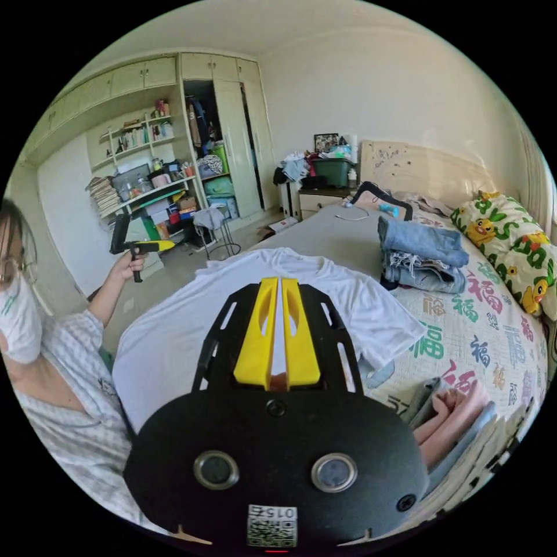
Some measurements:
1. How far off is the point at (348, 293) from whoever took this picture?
I'd estimate 461 mm.
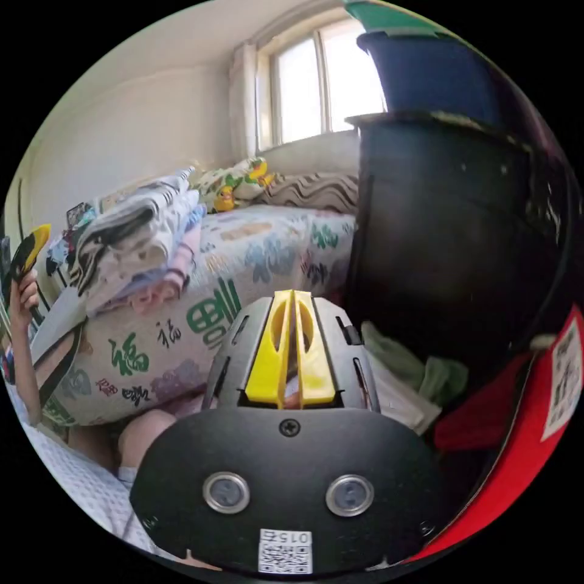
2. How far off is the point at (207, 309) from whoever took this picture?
I'd estimate 418 mm.
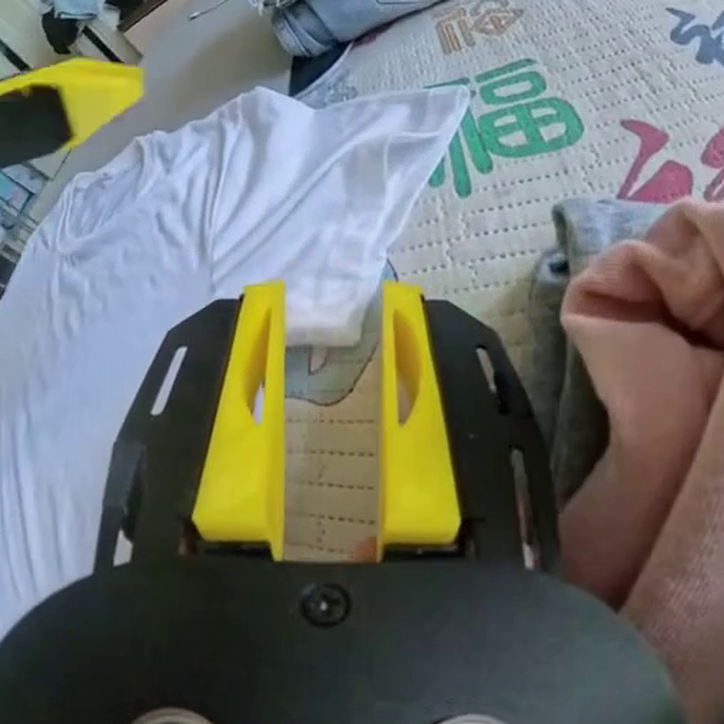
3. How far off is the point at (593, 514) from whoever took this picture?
I'd estimate 95 mm.
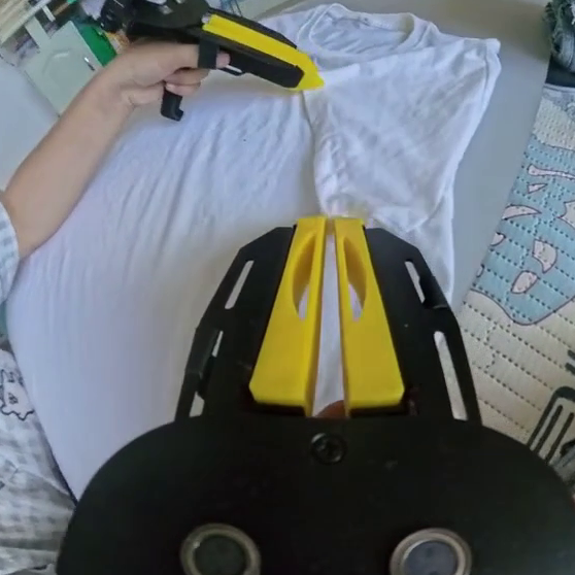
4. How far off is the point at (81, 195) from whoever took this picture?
I'd estimate 372 mm.
